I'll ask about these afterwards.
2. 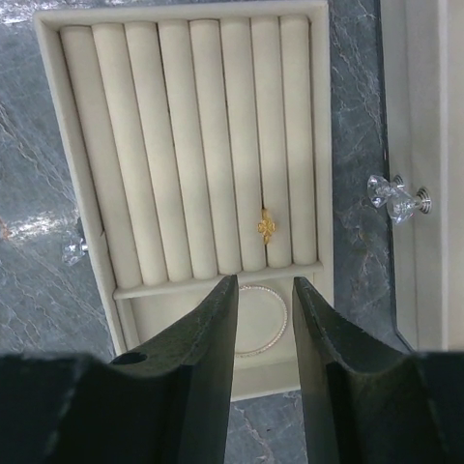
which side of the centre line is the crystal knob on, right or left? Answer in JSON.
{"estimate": "right"}

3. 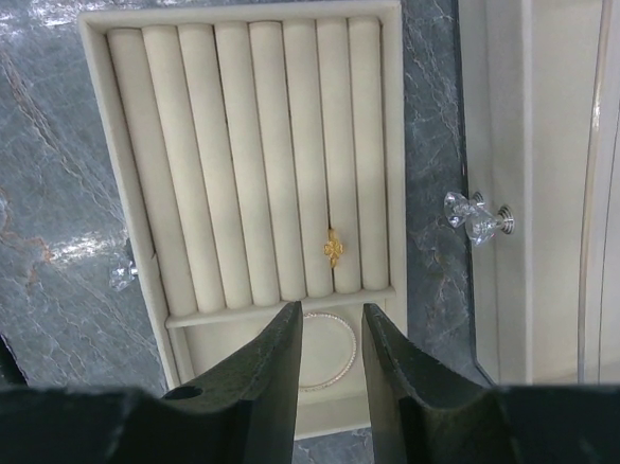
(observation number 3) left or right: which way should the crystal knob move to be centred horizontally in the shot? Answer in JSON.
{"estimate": "left"}

